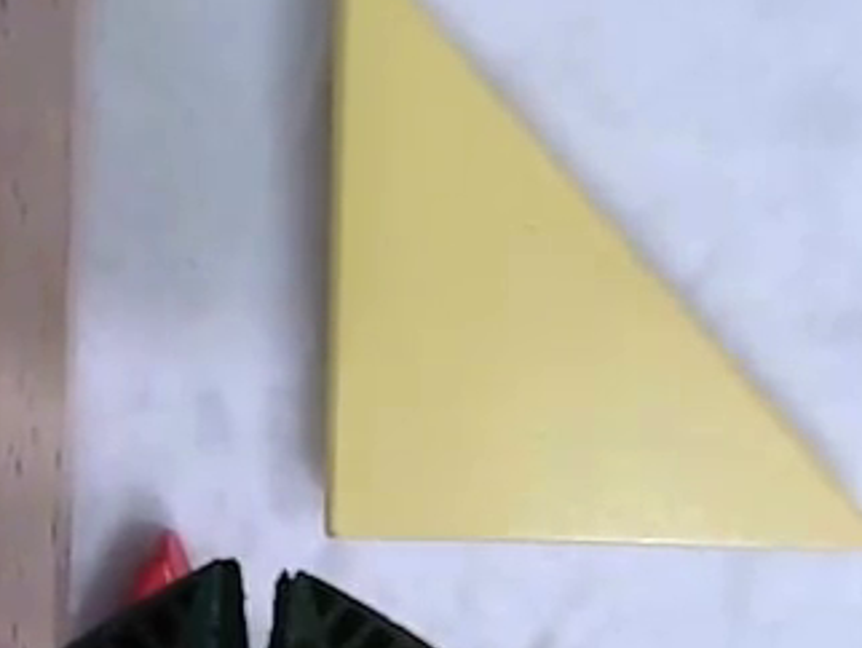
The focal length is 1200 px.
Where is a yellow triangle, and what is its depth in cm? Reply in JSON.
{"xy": [528, 389], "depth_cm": 14.1}
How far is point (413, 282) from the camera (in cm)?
13.7
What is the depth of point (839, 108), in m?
0.137
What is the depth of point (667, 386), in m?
0.141
